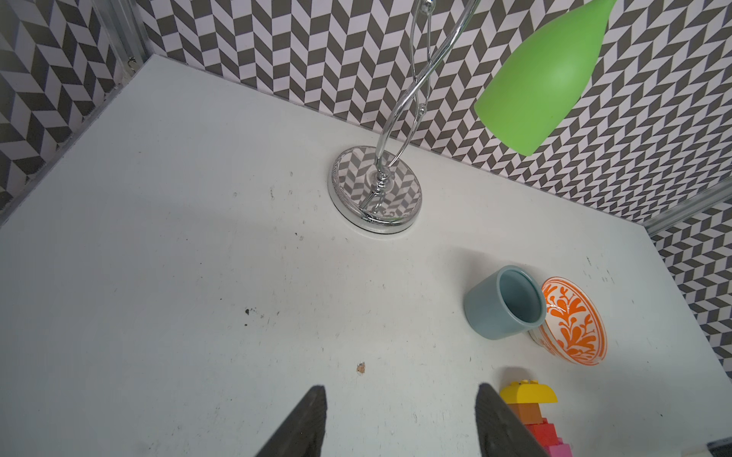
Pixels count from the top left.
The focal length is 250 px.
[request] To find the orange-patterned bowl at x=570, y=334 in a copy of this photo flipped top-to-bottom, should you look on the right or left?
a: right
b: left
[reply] a
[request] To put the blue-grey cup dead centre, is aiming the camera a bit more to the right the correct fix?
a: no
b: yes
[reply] b
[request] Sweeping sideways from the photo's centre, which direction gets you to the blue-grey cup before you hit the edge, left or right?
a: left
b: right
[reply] b
